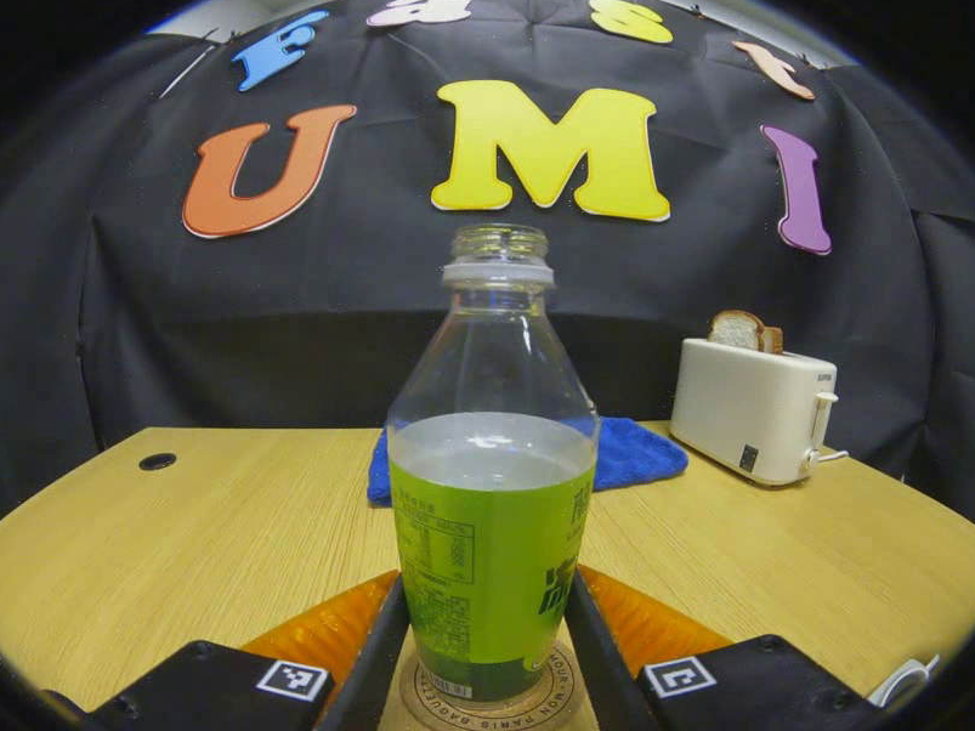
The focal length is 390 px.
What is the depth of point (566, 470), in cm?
8.7
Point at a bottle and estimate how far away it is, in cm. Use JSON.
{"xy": [491, 420], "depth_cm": 8.6}
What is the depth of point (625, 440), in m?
0.404
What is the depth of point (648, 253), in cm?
43.1
